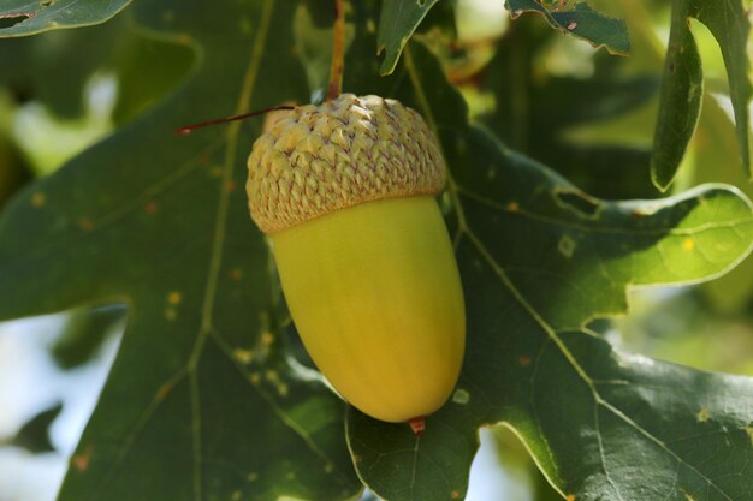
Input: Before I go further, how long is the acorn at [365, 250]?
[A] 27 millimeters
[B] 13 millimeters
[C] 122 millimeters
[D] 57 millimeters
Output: A
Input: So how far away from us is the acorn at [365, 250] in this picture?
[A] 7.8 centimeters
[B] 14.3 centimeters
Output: B
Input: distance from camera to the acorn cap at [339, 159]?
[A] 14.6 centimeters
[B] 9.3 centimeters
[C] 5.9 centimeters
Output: A
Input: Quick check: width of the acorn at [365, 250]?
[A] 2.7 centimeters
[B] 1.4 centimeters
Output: B
